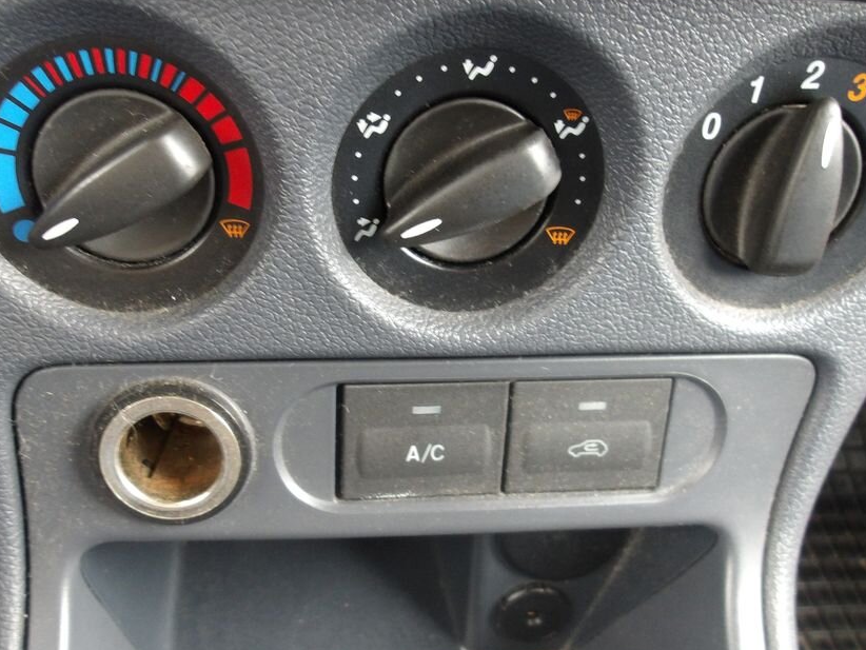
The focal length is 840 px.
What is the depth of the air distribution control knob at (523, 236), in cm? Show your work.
Endpoints: (332, 179), (604, 179)
Real span: about 5.3 cm
Span in the image = 604 - 332 = 272 px
Distance = focal length * real span / span in the image = 840 * 5.3 / 272 = 16.4 cm
